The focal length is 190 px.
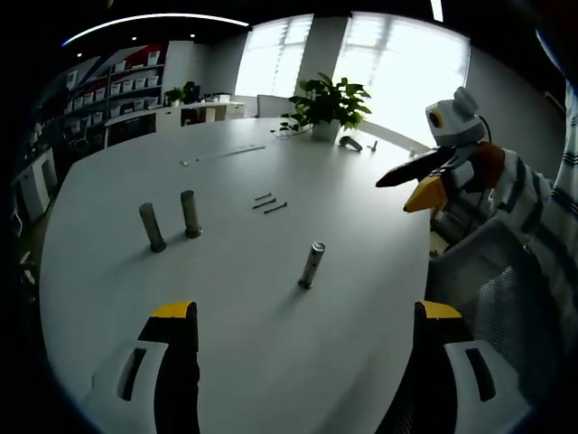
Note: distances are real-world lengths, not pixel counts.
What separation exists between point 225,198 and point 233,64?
4.59 metres

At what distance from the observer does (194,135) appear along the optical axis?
65.6 cm

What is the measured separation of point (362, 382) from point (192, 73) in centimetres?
573.7

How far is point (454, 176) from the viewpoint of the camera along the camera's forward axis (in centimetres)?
14.5

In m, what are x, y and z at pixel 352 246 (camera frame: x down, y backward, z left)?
(0.039, -0.296, -0.079)

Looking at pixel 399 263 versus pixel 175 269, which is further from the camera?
pixel 399 263

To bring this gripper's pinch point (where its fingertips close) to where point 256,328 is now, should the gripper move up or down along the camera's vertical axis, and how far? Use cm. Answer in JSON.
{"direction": "down", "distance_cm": 4.6}

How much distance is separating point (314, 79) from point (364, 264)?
2.99 metres

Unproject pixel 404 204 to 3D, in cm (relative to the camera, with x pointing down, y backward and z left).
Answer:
(-4.7, -48.1, -28.2)

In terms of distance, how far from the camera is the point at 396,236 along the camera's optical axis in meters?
0.34

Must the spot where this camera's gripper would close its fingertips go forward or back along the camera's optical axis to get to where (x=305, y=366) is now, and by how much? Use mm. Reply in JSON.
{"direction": "forward", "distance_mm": 26}

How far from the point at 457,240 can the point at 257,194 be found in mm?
1387

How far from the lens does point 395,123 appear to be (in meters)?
2.02

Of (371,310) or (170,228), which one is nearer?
(371,310)

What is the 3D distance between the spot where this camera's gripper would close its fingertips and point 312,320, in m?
0.08

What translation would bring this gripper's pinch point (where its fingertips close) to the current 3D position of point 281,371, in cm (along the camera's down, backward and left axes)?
(7.6, -1.8, 2.3)

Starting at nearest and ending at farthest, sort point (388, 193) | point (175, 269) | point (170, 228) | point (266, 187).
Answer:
point (175, 269) < point (170, 228) < point (266, 187) < point (388, 193)

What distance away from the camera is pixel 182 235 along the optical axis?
0.774 ft

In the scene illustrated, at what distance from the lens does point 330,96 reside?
78.4 centimetres

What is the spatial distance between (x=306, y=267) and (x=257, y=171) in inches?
12.74

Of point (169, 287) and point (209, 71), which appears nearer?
point (169, 287)

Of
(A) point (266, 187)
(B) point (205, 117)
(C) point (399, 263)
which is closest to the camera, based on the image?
(C) point (399, 263)

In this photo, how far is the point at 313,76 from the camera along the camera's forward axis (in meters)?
2.27

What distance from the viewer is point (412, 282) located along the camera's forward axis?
25.2 centimetres

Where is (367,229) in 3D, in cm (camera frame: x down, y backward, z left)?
(1.4, -34.2, -11.9)

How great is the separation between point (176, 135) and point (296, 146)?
0.54 metres

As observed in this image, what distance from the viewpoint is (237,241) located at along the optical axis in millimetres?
253
